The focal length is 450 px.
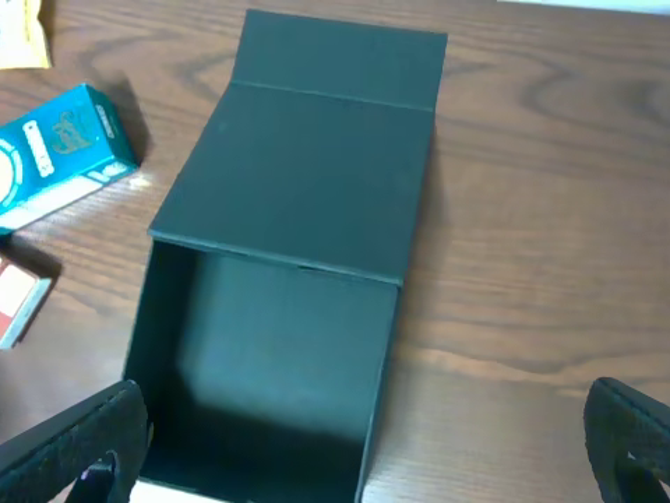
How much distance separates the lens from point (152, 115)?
45.7 centimetres

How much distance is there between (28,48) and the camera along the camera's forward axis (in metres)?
0.47

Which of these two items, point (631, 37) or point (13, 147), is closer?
point (631, 37)

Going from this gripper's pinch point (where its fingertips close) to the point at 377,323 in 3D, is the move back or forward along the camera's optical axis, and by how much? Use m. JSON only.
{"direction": "forward", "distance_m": 0.309}

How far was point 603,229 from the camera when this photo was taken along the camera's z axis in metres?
0.38

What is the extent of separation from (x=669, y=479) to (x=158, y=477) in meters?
0.36

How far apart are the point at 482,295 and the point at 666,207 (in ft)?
0.58

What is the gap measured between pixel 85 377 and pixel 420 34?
17.97 inches

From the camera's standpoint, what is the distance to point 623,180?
0.38 metres

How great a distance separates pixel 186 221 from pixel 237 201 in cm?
4.2

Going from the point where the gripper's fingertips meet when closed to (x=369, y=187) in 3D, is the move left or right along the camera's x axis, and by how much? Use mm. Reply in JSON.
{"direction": "right", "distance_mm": 23}

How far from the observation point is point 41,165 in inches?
16.57

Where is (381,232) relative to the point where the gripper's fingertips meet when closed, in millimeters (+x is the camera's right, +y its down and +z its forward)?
(31, -49, 251)

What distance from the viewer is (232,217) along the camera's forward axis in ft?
1.18

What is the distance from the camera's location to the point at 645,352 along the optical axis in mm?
368

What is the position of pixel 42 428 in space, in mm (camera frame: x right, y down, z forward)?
(-48, 29, 76)

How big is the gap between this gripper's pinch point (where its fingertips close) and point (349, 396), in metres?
0.32

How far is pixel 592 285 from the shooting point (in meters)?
0.38

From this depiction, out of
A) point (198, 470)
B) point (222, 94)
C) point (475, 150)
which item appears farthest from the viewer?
point (222, 94)

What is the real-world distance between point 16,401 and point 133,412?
457mm

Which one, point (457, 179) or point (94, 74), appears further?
point (94, 74)

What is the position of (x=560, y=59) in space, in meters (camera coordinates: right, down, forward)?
(0.207, -0.177, 0.403)

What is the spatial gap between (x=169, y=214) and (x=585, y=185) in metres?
0.35

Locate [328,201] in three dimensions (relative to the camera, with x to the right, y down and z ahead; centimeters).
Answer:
(-0.5, -4.0, 36.4)

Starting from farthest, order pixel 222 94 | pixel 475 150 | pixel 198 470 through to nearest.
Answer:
pixel 222 94 > pixel 475 150 > pixel 198 470

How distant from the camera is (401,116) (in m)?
0.41

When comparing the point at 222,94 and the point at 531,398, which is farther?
the point at 222,94
